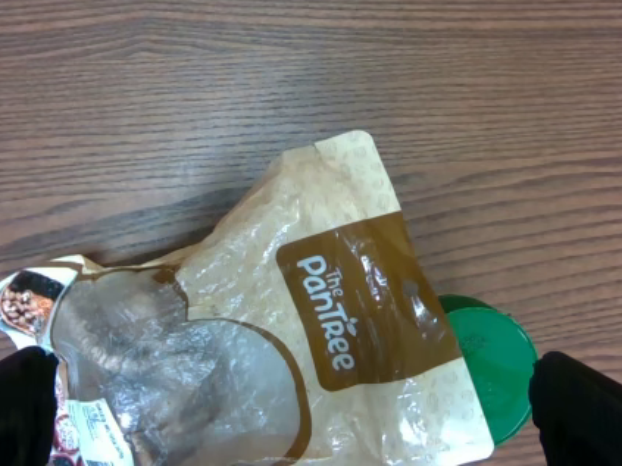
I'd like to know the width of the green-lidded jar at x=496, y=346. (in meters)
0.031
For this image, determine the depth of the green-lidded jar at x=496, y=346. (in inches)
8.3
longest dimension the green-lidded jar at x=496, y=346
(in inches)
2.3
